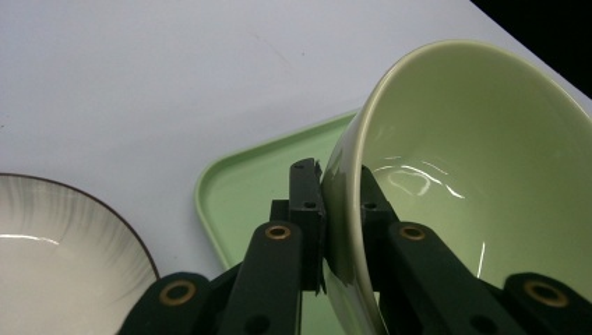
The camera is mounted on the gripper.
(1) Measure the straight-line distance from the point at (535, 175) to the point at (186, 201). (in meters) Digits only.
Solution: 0.183
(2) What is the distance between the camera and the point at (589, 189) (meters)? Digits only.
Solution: 0.096
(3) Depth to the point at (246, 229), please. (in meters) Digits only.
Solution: 0.198
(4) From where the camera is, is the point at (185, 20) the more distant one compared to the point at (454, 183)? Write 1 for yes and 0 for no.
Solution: 1
